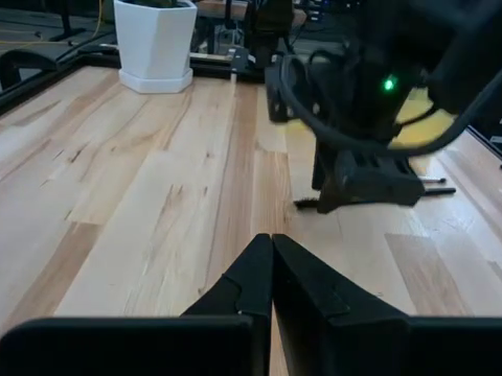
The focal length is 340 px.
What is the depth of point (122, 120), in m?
0.49
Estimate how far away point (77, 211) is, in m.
0.32
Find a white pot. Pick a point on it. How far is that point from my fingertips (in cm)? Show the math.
Where the fingertips would meet: pixel (275, 250), depth ≈ 11.0 cm
White pot: pixel (154, 29), depth ≈ 52.7 cm
Ahead = object depth - fingertip depth = 52.7 - 11.0 = 41.7 cm
Right of the fingertips ≈ -15.0 cm
Down from the fingertips ≈ -27.2 cm
Total distance = √(ahead² + right² + down²) = √(41.7² + (-15.0)² + (-27.2)²) = 52.0 cm
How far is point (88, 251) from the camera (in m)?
0.28
